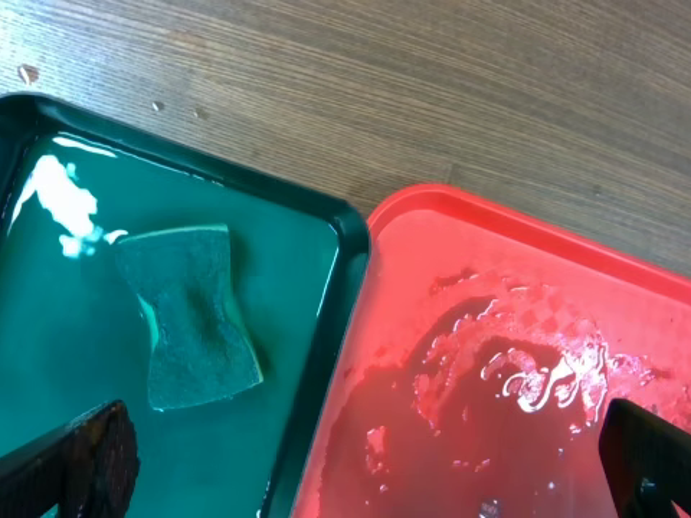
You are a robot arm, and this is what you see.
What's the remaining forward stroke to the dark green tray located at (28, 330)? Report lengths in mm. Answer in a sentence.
The fingertips would draw level with the dark green tray located at (28, 330) after a forward move of 122 mm.
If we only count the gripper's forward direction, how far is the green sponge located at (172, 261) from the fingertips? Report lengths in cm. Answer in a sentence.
Counting only the direction the gripper points, the green sponge located at (172, 261) is ahead of the jaw tips by 15.2 cm.
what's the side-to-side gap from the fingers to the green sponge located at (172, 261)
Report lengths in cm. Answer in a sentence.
The TCP must translate sideways to align with the green sponge located at (172, 261), by 10.5 cm to the left.
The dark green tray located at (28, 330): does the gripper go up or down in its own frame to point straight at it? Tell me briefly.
The gripper should go down.
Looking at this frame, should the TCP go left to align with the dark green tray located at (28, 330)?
yes
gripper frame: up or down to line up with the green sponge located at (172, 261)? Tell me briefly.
The gripper should go down.
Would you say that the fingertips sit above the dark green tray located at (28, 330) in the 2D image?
No.
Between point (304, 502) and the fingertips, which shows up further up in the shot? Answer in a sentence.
In the shot, the fingertips appear further up.
